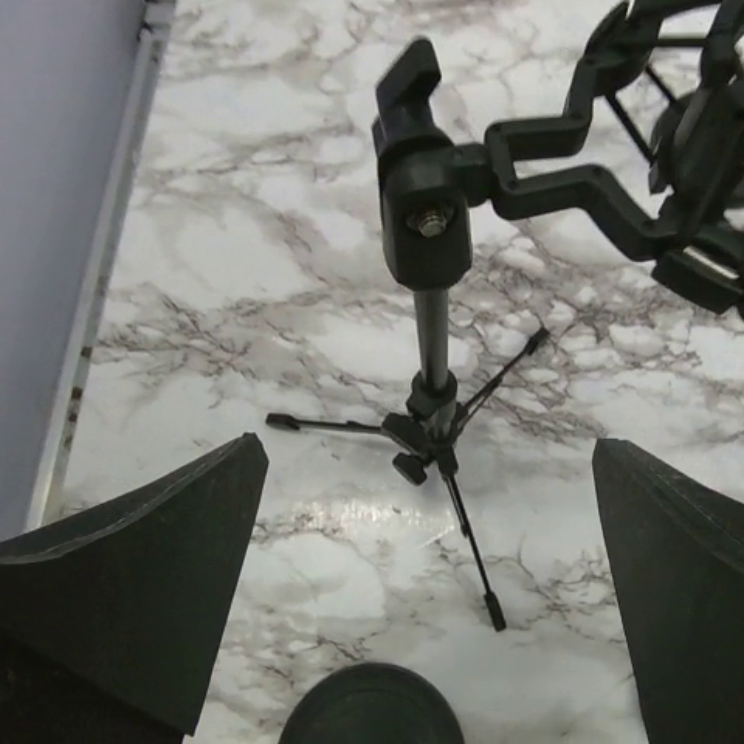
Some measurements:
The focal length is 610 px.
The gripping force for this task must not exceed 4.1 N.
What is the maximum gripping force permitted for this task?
The maximum permitted gripping force is 4.1 N.
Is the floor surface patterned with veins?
Yes, the floor surface has a veined pattern.
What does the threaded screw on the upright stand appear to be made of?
Shiny metal
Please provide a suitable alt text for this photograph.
A black stand with splayed legs and a jointed attachment is viewed from above between two dark gripper fingers.
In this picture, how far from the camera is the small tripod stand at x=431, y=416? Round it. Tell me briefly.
I'd estimate 26 cm.
